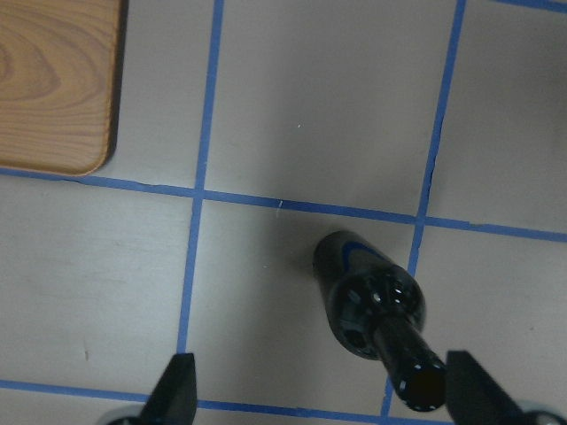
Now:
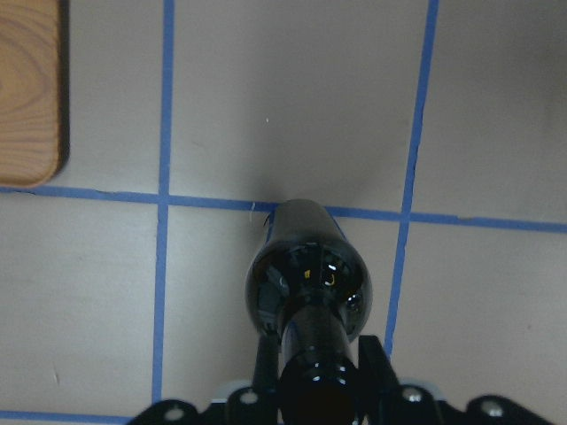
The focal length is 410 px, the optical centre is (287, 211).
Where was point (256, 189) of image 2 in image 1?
[284, 189]
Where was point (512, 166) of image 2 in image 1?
[522, 178]
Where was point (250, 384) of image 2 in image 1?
on the gripper
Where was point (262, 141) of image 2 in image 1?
[292, 144]
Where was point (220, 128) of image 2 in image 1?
[254, 131]
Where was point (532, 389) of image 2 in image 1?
[534, 391]
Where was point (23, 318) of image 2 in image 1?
[61, 297]
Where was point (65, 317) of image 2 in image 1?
[99, 298]
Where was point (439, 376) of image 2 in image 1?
hidden
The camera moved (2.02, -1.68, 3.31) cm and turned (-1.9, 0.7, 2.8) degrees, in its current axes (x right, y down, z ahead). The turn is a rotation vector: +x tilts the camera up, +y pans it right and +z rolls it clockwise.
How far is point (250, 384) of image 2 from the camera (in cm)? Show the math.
Match in image 1: it moves with the camera, so can't triangulate
Estimated depth ≈ 12.1 cm
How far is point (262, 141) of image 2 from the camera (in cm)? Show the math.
Match in image 1: (292, 144)
Lens distortion: small
Corrected for the turn = (292, 144) rotated by (1.9, -0.7, -2.8) degrees = (283, 130)
Shift in x = 283 - 262 = 21 px
Pixels from centre = 283 - 287 = -4 px
Depth = (focal length × move right - pixels from centre × move ahead) / shift = (410 × 2.02 - (-4) × 3.31) / 21 = (828.2 - (-13.24)) / 21 = 841.44 / 21 = 40.1 cm
